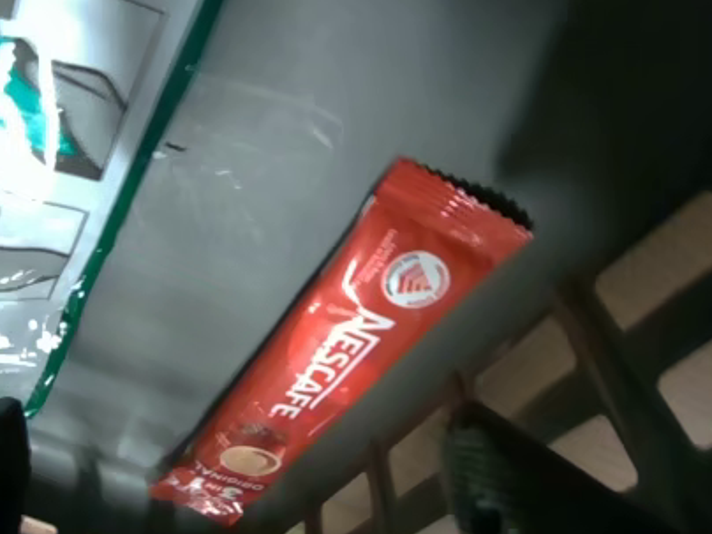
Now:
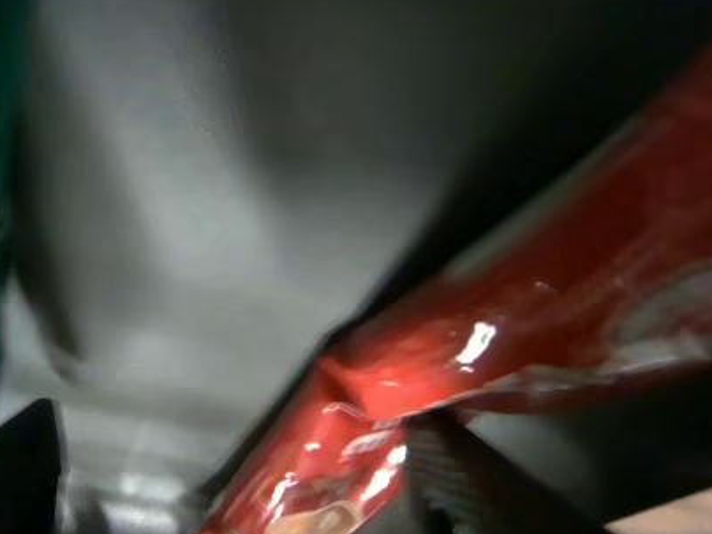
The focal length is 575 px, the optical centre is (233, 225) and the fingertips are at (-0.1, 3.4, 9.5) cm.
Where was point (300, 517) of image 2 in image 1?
[244, 450]
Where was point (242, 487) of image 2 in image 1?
[207, 431]
